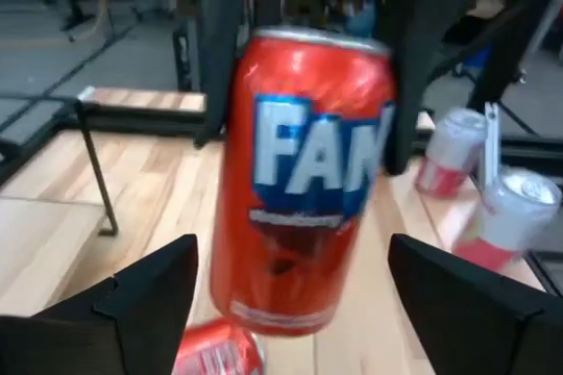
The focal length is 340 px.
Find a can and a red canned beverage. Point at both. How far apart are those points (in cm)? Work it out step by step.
Can: at (520, 203), depth ≈ 34.4 cm
Red canned beverage: at (455, 146), depth ≈ 48.6 cm
Difference across the image ≈ 7.9 cm
Depth difference = 48.6 − 34.4 = 14.2 cm
Distance = √(difference across the image² + depth difference²) = √(7.9² + 14.2²) = 16.2 cm
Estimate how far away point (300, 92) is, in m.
0.087
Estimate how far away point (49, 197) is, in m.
0.482
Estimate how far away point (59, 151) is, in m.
0.572
